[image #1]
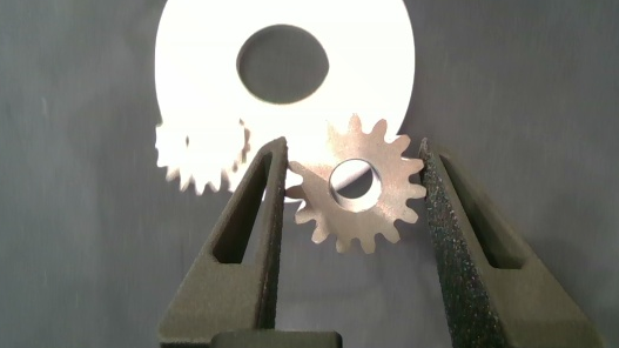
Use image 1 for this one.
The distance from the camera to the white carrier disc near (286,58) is 20 centimeters.
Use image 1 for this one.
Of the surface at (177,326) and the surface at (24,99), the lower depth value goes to the surface at (177,326).
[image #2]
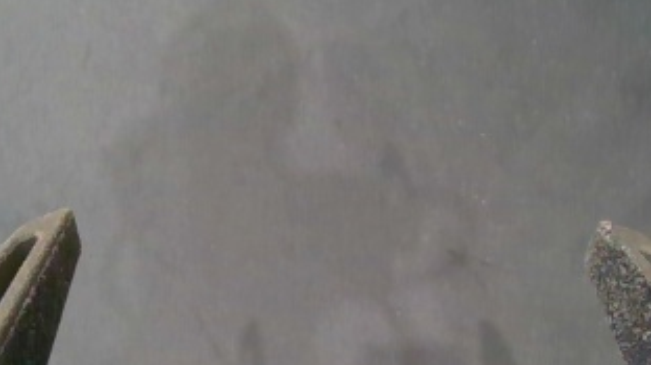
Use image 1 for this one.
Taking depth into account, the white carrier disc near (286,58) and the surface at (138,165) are 10 centimeters apart.
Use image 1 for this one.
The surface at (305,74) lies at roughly 20 centimeters from the camera.
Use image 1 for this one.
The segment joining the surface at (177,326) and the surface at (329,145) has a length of 6 centimeters.
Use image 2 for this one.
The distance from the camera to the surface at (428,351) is 29 centimeters.
